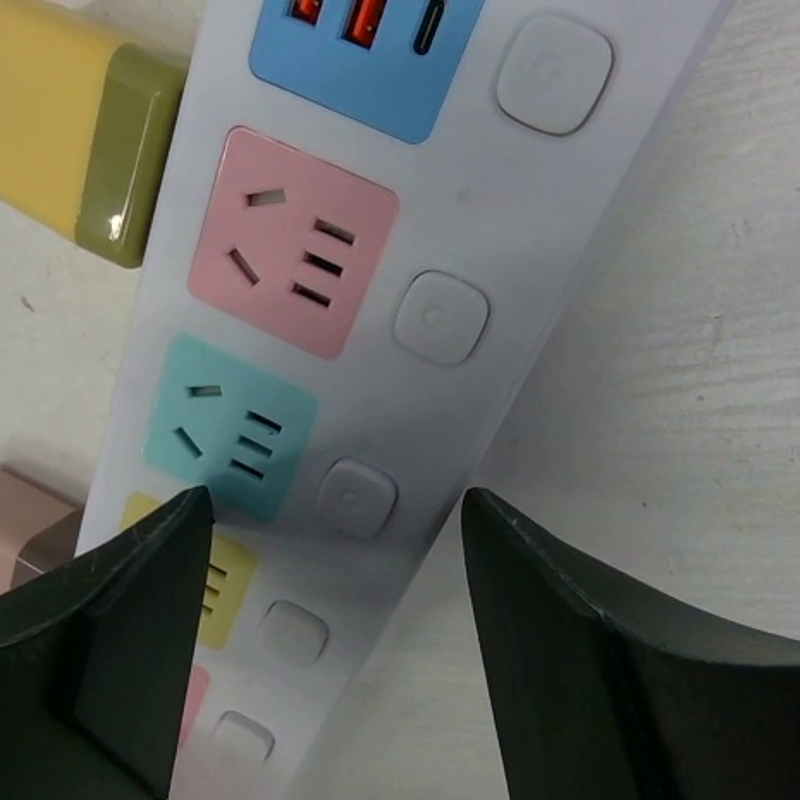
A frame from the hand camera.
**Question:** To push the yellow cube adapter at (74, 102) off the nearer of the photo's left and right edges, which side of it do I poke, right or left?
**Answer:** right

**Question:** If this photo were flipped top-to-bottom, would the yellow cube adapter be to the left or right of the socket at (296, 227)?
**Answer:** left

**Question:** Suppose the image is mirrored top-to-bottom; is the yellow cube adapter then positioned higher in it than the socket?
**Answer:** no

